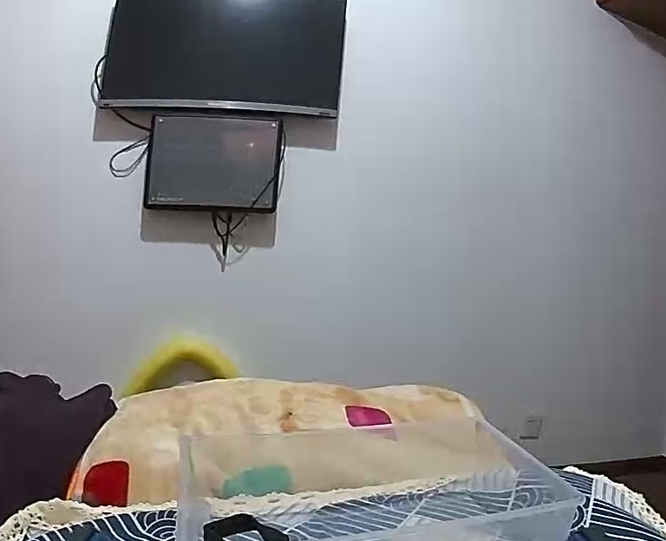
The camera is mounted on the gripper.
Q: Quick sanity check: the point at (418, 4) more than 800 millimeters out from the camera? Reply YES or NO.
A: YES.
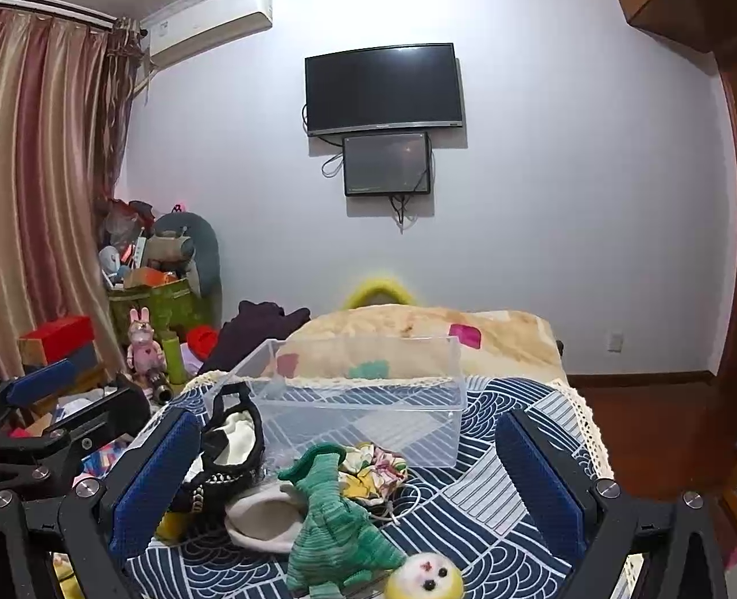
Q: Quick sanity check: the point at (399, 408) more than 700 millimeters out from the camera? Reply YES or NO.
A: NO.
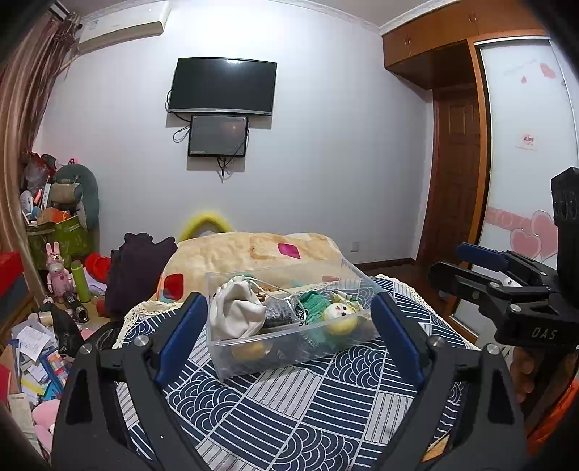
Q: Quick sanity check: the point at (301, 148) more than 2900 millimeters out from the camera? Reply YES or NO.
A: NO.
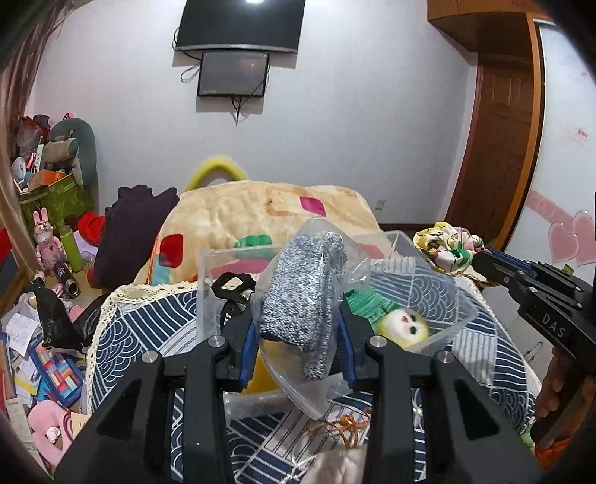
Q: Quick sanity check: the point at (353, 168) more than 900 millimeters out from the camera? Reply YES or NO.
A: YES.
